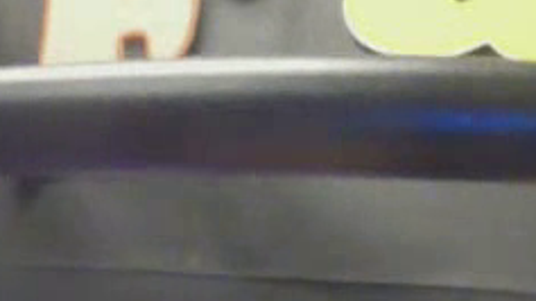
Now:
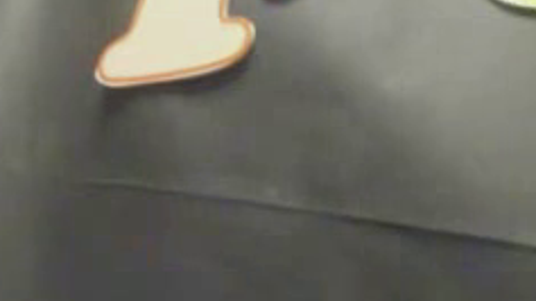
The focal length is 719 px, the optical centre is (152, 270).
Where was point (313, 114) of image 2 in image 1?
[218, 183]
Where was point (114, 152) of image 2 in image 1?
[37, 235]
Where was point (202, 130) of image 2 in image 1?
[117, 207]
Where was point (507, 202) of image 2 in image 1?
[404, 248]
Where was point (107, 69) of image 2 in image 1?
hidden
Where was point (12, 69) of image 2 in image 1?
out of view
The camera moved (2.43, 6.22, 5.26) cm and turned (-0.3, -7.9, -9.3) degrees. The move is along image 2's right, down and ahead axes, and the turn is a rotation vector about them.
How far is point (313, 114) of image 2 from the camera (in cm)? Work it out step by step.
Same point in image 1: (218, 183)
Lens distortion: too large to triangulate
Depth ~ 50.4 cm
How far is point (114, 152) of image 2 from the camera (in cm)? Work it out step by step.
Same point in image 1: (37, 235)
Lens distortion: too large to triangulate
Depth ~ 58.4 cm
